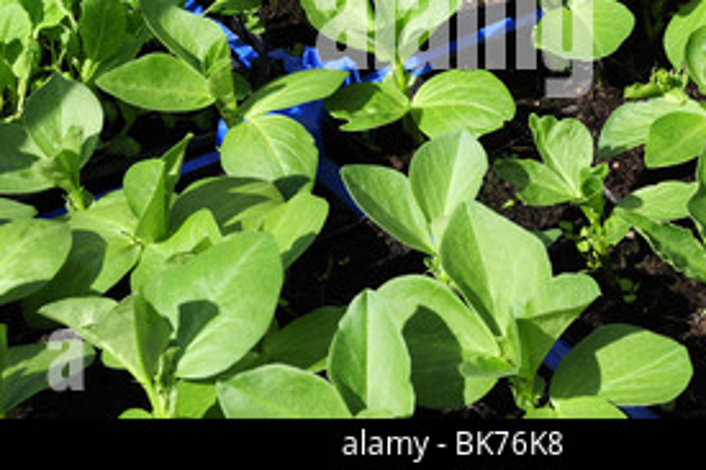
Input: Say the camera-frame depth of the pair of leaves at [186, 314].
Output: 70.7 cm
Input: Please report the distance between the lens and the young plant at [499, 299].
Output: 72.6 cm
